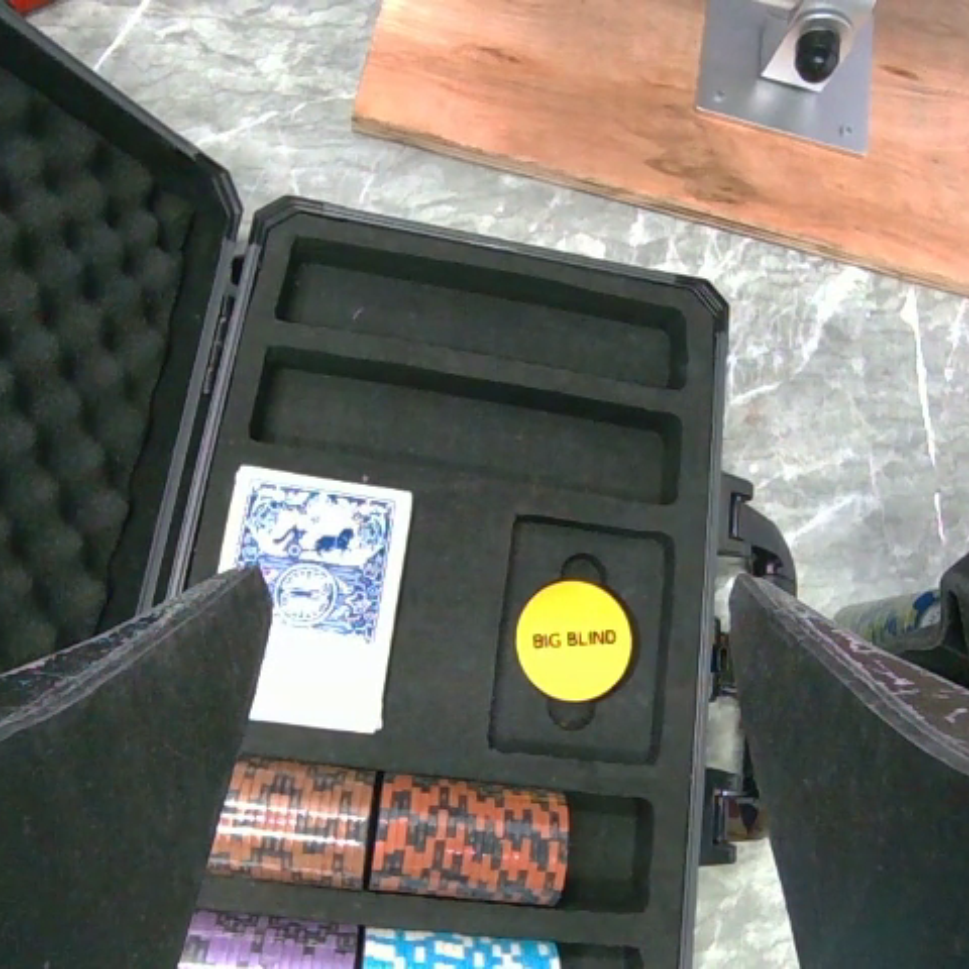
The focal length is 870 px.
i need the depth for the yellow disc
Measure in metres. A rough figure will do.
Roughly 0.35 m
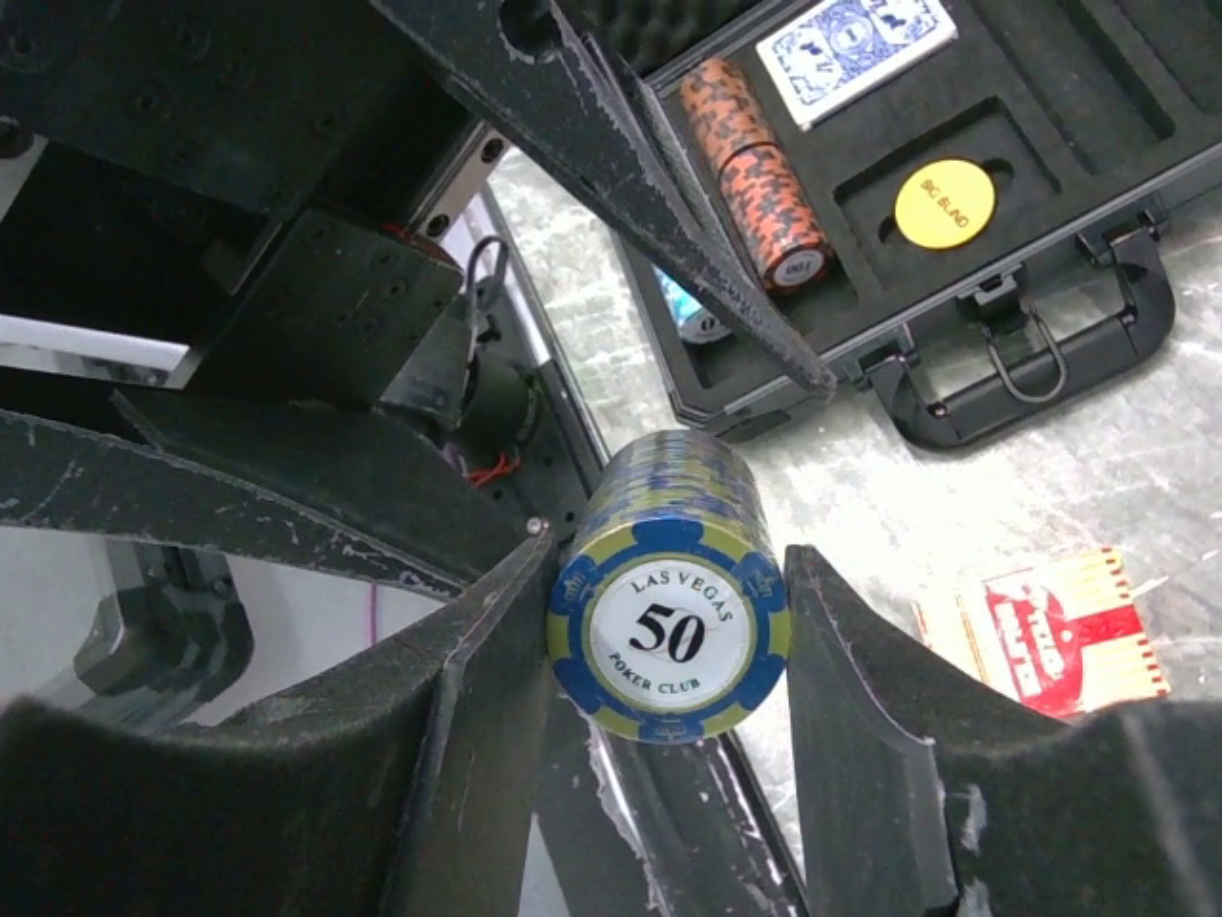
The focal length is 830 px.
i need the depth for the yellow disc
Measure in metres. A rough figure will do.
Roughly 0.41 m
